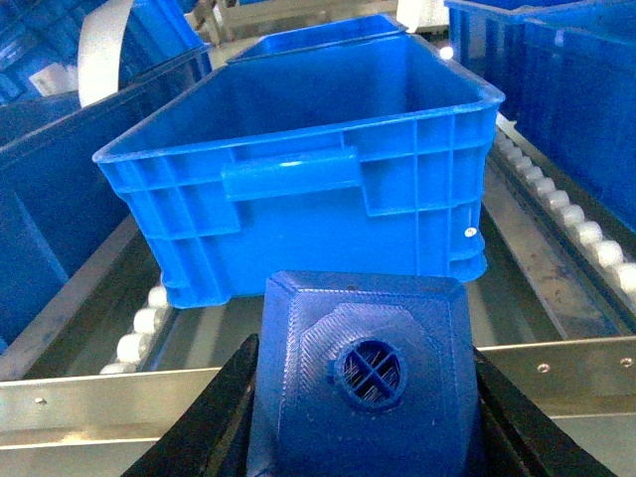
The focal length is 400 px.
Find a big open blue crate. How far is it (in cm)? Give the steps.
Position in the image: (299, 149)
Edge pixels: (106, 178), (492, 142)
Span in pixels = √((492 − 106)² + (178 − 142)²) = 388 px
Physical span ≈ 29.5 cm
Distance from the camera = focal length × physical span / span in pixels = 400 × 29.5 / 388 = 30.4 cm
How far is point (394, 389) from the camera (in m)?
0.069
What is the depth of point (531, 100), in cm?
58.7
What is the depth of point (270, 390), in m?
0.073
